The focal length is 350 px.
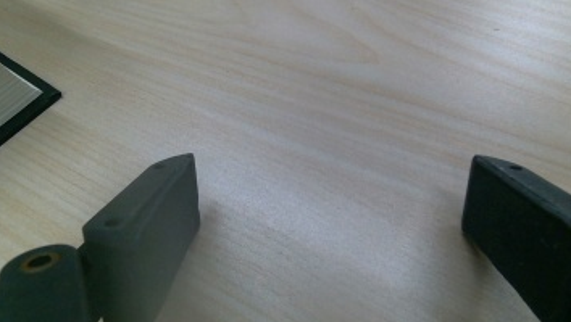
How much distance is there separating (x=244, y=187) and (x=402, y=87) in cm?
6.7

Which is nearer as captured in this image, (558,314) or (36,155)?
(558,314)

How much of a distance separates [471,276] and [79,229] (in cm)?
11.3

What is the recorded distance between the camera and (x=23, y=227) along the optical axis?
0.11 metres

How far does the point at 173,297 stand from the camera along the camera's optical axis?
96 millimetres

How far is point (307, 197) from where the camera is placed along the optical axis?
0.352 feet

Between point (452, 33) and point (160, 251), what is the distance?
5.28 inches

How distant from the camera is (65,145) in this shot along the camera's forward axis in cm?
12.0

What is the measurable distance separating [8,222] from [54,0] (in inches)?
4.03

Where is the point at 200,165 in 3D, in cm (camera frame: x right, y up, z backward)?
(-2.7, -0.1, -11.4)

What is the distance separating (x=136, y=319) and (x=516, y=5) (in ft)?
0.58

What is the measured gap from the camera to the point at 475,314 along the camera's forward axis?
3.54 inches

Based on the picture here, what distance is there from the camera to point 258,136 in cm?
11.8

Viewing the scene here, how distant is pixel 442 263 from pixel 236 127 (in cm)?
7.6

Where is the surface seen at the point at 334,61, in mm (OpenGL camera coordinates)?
(19, 38, -133)

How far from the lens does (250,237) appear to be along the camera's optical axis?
0.336ft

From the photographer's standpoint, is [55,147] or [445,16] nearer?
[55,147]

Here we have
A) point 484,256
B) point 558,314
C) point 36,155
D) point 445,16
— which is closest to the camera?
point 558,314

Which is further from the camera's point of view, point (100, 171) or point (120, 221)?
point (100, 171)

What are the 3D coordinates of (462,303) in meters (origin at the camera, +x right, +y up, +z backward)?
(0.047, -0.038, -0.092)

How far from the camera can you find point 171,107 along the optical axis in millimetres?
126

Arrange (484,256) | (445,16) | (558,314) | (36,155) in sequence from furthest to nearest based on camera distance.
(445,16), (36,155), (484,256), (558,314)

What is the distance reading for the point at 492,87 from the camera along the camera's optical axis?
4.89 inches
